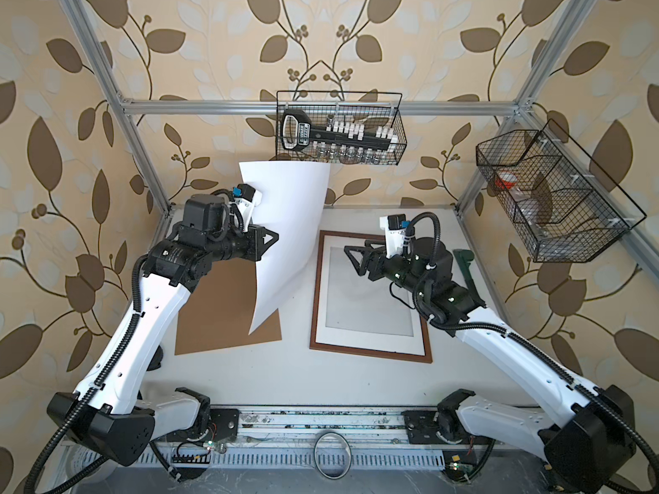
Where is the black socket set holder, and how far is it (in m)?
(298, 131), 0.862 m
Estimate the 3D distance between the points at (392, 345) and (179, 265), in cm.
66.3
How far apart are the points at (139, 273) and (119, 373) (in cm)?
13.6
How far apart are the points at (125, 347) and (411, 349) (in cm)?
73.8
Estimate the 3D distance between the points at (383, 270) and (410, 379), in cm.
40.3
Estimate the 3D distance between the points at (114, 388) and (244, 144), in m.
0.83
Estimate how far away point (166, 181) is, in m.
1.19
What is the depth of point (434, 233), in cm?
52.6
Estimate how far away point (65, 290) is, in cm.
74.4
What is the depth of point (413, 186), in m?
1.19
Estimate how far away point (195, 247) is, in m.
0.52
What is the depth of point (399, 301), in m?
0.68
